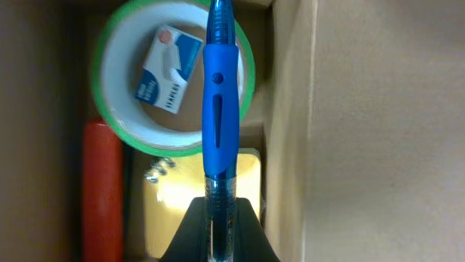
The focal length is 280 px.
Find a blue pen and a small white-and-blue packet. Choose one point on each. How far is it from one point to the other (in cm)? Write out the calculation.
Blue pen: pixel (218, 101), depth ≈ 8.5 cm
Small white-and-blue packet: pixel (167, 82), depth ≈ 18.5 cm
Difference across the image ≈ 3.8 cm
Depth difference = 18.5 - 8.5 = 10.0 cm
Distance = sqrt(difference across the image^2 + depth difference^2) = sqrt(3.8^2 + 10.0^2) = 10.7 cm
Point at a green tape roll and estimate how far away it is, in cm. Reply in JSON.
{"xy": [117, 105], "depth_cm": 16.1}
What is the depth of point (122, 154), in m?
0.176
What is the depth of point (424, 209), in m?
0.114
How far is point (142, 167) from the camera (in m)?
0.196
